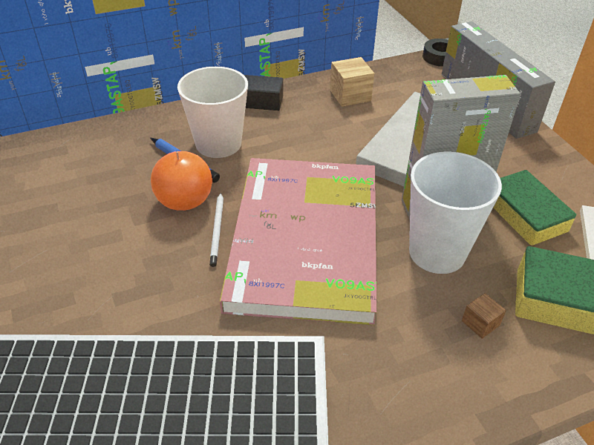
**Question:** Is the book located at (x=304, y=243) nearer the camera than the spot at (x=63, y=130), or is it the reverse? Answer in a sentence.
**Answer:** Weighing the book located at (x=304, y=243) against the spot at (x=63, y=130) for camera distance, the nearer is the book located at (x=304, y=243).

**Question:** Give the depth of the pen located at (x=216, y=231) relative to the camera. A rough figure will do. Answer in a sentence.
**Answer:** Looking through the camera, the pen located at (x=216, y=231) is about 70 centimetres away.

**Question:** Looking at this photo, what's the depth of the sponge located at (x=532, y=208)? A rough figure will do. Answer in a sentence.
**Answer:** The z-distance from the camera to the sponge located at (x=532, y=208) is 70 centimetres.

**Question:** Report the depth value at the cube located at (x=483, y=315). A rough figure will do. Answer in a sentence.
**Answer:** Along the camera's viewing axis, the cube located at (x=483, y=315) is 60 centimetres out.

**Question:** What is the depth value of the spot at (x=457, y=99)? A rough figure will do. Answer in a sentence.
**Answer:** The spot at (x=457, y=99) lies at roughly 61 centimetres from the camera.

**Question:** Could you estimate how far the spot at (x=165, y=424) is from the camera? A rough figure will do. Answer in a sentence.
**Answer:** The range from the camera to the spot at (x=165, y=424) is 52 centimetres.

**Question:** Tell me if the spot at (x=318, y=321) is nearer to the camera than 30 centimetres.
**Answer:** no

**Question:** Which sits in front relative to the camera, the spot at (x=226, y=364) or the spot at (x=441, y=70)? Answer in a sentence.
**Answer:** The spot at (x=226, y=364) and the spot at (x=441, y=70) differ in depth, and the closer of them is the spot at (x=226, y=364).

